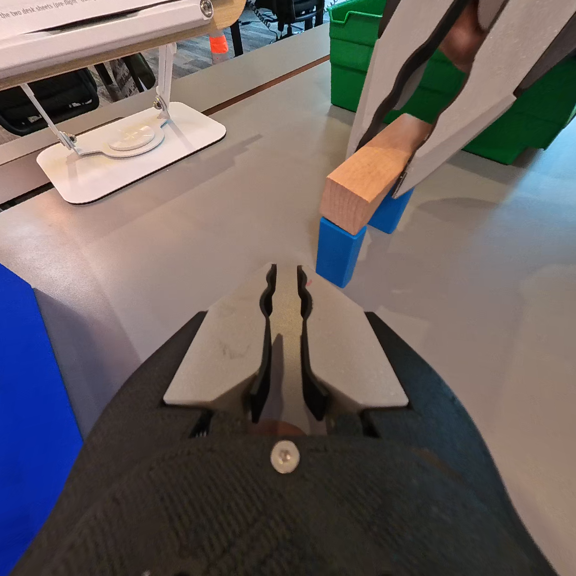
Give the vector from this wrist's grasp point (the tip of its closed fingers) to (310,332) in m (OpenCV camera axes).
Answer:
(0.008, 0.030, -0.067)

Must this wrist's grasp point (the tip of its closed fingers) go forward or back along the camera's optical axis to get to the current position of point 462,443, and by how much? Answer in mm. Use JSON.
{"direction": "back", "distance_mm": 97}

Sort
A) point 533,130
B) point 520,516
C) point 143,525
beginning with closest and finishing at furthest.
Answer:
point 143,525 → point 520,516 → point 533,130

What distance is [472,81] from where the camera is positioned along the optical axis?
0.12m

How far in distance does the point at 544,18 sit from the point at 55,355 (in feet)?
1.11

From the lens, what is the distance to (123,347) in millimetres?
186

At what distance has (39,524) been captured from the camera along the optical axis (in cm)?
9.7

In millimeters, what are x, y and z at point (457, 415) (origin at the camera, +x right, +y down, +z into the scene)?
(43, 32, 61)

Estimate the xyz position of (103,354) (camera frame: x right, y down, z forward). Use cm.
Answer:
(-14.0, 5.1, 18.3)

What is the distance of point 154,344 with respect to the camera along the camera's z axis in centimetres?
18.6

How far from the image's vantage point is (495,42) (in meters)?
0.11

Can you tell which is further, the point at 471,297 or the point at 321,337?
the point at 471,297

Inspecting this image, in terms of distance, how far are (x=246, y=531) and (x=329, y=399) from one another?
3.5 cm

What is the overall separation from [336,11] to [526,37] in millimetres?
321

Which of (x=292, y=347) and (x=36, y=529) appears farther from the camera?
(x=292, y=347)

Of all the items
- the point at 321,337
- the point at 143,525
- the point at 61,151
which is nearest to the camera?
the point at 143,525

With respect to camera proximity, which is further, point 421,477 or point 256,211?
point 256,211

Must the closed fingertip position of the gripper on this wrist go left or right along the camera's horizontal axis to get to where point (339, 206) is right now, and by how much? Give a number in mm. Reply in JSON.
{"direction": "right", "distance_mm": 31}

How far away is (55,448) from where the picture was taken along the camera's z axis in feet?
0.42

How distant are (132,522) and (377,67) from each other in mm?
204

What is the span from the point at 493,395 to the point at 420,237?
13.9 cm

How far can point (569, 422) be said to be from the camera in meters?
0.15

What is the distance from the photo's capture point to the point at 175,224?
255 mm

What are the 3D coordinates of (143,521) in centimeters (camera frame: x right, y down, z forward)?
(-2.5, 4.0, 4.1)

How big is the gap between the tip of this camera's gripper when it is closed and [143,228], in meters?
0.19

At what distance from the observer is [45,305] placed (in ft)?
0.68

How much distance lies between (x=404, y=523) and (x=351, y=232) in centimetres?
13.5
